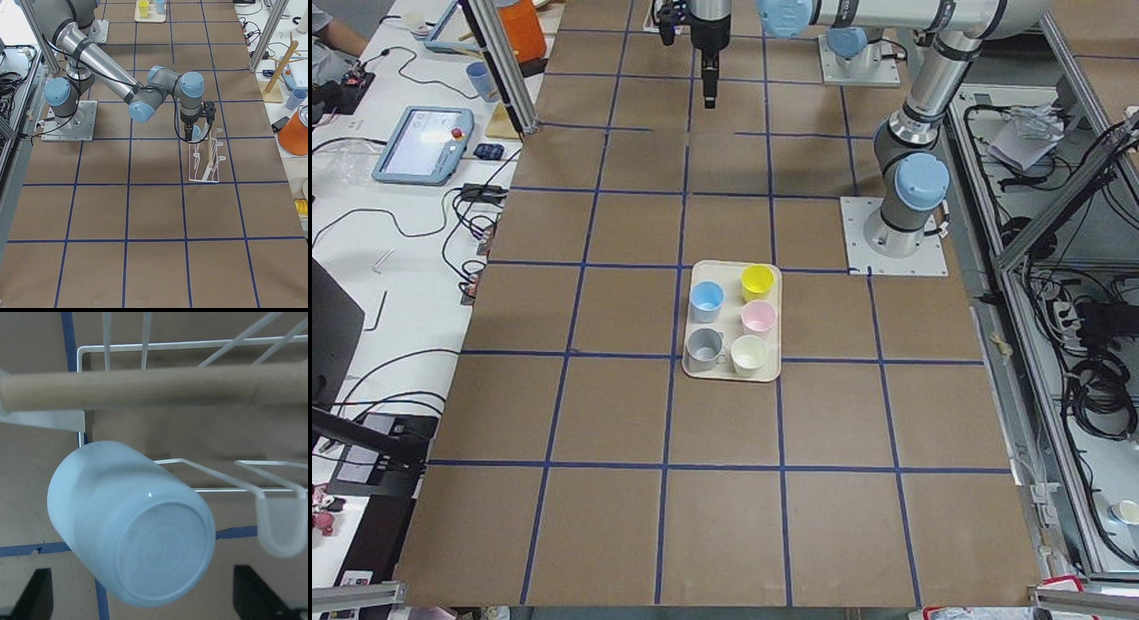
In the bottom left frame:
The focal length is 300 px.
Operator: Check whether the wooden dowel located at x=169, y=386 sits less than 0.07 m away from the jaw tips.
Robot: No
